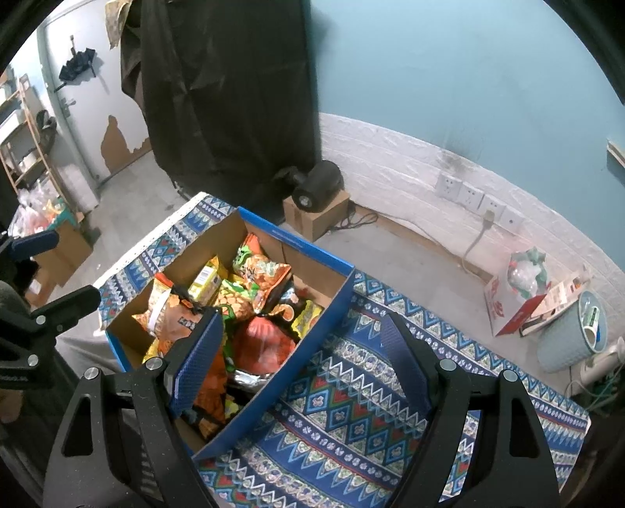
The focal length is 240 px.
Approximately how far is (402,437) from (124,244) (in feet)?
4.84

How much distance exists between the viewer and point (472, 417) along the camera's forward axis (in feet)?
0.74

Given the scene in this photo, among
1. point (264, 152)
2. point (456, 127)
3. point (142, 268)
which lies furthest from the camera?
point (264, 152)

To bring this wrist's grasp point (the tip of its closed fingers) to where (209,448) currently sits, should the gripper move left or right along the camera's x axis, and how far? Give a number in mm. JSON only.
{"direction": "left", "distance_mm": 98}

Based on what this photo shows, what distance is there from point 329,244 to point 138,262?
69.3 cm

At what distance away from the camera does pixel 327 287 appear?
37.0 centimetres

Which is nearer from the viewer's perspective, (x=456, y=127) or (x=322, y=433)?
(x=322, y=433)

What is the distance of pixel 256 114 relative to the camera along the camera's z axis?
0.64 m

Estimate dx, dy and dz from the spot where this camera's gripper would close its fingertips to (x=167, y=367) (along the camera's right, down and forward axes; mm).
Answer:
(-48, 4, -62)

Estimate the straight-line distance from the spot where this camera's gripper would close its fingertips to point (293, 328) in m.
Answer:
0.18

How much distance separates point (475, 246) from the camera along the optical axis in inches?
28.88

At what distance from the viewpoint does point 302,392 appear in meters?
0.29

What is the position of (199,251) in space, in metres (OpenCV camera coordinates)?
(-0.166, -0.002, 0.363)

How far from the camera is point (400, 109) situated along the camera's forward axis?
62.4cm

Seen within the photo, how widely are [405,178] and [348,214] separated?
1.058 feet

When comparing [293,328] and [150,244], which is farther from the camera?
[150,244]

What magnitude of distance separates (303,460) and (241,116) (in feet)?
2.60

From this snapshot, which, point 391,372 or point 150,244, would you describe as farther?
point 150,244

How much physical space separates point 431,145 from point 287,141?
50.2 centimetres

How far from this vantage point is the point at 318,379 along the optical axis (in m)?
0.30

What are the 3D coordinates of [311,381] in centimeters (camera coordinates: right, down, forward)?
(1.2, 17.9, 30.2)

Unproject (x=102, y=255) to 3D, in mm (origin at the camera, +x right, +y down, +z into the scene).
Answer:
(-1189, 14, 1060)

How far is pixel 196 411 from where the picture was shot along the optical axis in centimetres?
22.7

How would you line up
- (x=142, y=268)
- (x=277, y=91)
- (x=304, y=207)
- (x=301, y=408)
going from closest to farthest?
1. (x=301, y=408)
2. (x=142, y=268)
3. (x=277, y=91)
4. (x=304, y=207)

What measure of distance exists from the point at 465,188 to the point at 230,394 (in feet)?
2.74

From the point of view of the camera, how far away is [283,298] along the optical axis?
12.63 inches

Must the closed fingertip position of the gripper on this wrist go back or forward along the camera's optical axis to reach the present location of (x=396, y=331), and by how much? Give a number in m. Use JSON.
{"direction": "back", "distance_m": 0.036}
